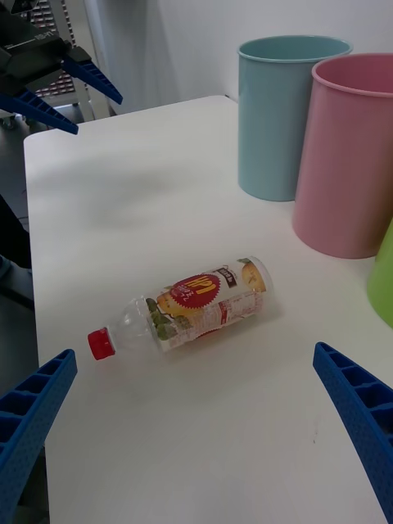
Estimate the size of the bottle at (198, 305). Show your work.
Physical size ≈ 20.9 cm
Edge pixels: (91, 349), (270, 276)
Apparent size = √((270 - 91)² + (349 - 276)²) = 193 px
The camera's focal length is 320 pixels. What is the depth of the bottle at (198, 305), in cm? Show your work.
Depth = focal length · physical size / apparent size = 320 · 20.9 / 193 = 34.7 cm
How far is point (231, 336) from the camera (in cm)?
38.1
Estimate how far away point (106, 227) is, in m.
0.541
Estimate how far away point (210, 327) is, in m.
0.357
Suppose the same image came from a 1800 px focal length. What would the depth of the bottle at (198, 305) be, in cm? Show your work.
Depth = focal length · physical size / apparent size = 1800 · 20.9 / 193 = 194.9 cm
